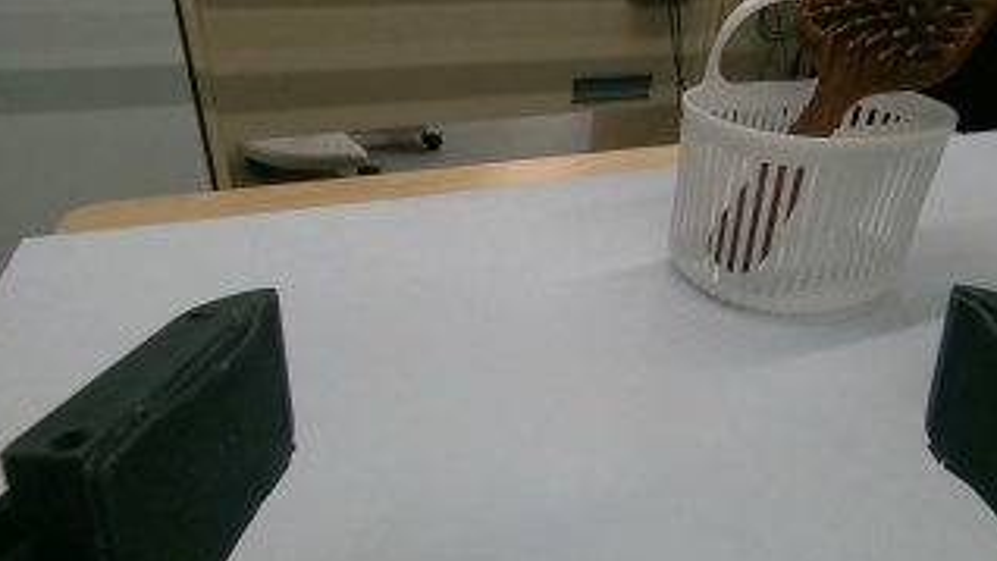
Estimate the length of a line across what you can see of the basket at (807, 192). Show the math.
Actual span ≈ 12.5 cm
Edges: (685, 109), (915, 223)
Span in the image = √((915 - 685)² + (223 - 109)²) = 257 px
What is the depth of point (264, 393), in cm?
8.4
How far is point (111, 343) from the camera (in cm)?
29.7
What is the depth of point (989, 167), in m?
0.542
